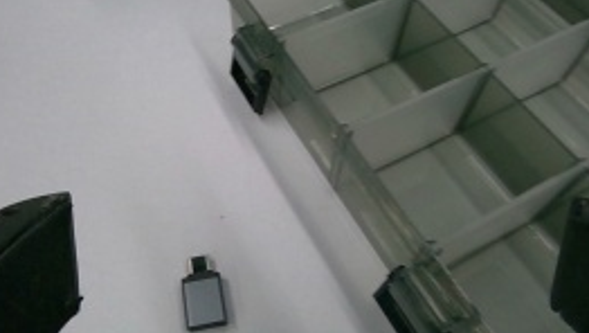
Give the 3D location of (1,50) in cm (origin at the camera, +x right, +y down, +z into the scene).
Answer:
(-14.9, -5.9, 23.9)

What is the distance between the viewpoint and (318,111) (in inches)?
6.96

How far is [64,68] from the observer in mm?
234

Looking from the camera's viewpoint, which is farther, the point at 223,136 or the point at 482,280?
the point at 223,136

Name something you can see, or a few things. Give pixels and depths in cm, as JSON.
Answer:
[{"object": "box", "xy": [486, 93], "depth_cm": 19.2}]

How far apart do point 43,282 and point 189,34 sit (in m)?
0.194

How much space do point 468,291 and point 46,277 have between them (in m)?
0.151

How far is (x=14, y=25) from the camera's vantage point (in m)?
0.249

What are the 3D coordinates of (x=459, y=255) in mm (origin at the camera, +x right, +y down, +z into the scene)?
(60, 32, 182)

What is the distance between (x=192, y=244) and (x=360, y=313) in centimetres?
6.9

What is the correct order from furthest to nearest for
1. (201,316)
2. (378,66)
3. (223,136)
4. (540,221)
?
(378,66)
(223,136)
(540,221)
(201,316)

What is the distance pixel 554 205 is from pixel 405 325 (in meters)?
0.073

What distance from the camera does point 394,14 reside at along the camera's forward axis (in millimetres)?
212

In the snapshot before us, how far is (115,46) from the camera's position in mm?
243

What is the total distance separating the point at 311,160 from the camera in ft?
0.692

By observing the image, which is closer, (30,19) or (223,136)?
(223,136)

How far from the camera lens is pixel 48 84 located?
22.8 centimetres

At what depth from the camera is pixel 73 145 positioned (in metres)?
0.211
